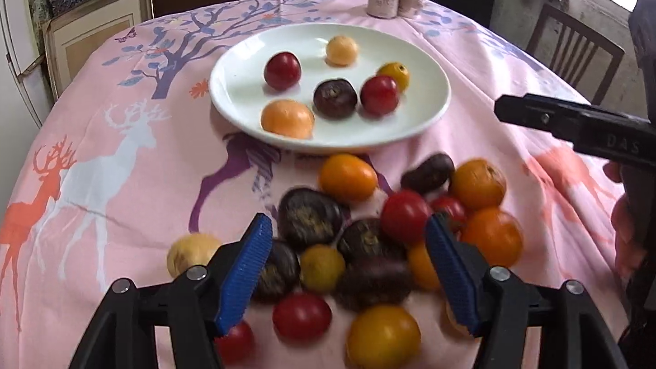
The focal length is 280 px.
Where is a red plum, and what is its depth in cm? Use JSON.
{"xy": [379, 94], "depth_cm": 25.2}
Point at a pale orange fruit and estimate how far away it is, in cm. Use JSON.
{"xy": [287, 118], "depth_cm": 21.1}
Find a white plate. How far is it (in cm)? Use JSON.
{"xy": [243, 72], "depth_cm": 30.1}
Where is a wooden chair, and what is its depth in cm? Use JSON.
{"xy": [572, 54], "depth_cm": 68.6}
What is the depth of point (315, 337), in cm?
12.0
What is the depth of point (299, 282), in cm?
14.4
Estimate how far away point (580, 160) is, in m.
0.252
